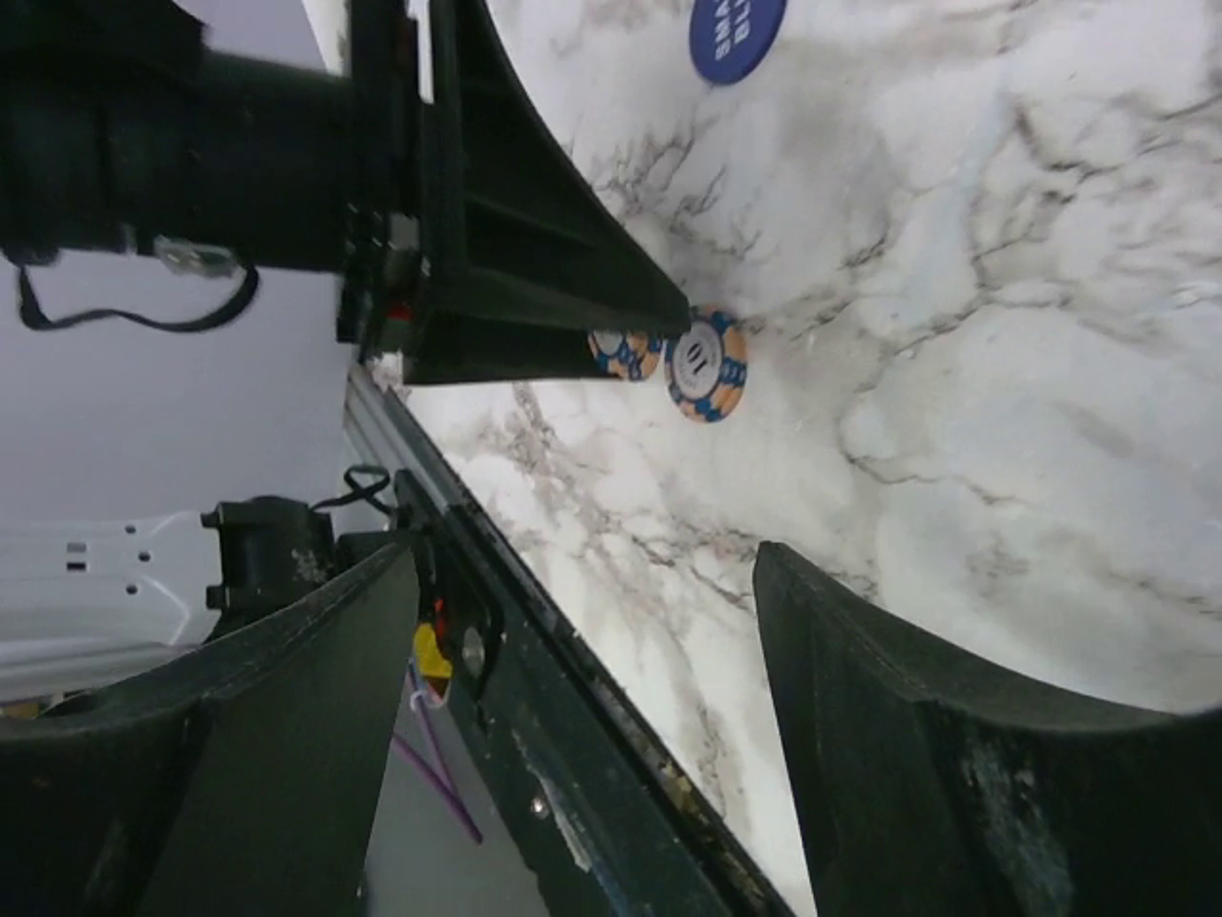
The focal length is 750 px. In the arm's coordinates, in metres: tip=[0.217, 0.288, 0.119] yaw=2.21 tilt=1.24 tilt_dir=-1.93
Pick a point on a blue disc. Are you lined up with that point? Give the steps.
Blue disc: at (732, 33)
Going straight down, the gripper lands at: (917, 541)
Offset right in the image ≈ -0.058 m
Offset up in the image ≈ 0.173 m
Image right, in the arm's axes = (cos(yaw), sin(yaw)) = (cos(2.21), sin(2.21)) = (-0.597, 0.803)
Image up, in the arm's axes = (-sin(yaw), cos(yaw)) = (-0.803, -0.597)
Move = offset right · image right + offset up · image up = -0.058 · (-0.597, 0.803) + 0.173 · (-0.803, -0.597) = (-0.104, -0.150) m
Goal = tip + move = (0.217, 0.288) + (-0.104, -0.150) = (0.113, 0.138) m
Distance to move = √((-0.104)² + (-0.150)²) = 0.183 m
Lined up (within 0.02 m)? 0.183 ≥ 0.02, so no
